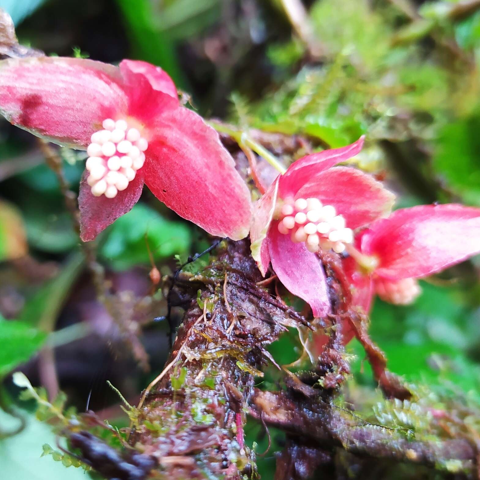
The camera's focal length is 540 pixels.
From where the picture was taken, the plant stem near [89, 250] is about 6 centimetres away.
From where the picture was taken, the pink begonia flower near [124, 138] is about 4 centimetres away.
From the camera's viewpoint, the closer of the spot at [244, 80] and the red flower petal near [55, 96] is the red flower petal near [55, 96].
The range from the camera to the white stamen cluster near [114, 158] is 4 centimetres.
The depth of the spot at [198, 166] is 4 centimetres.
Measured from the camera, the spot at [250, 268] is 5 centimetres away.
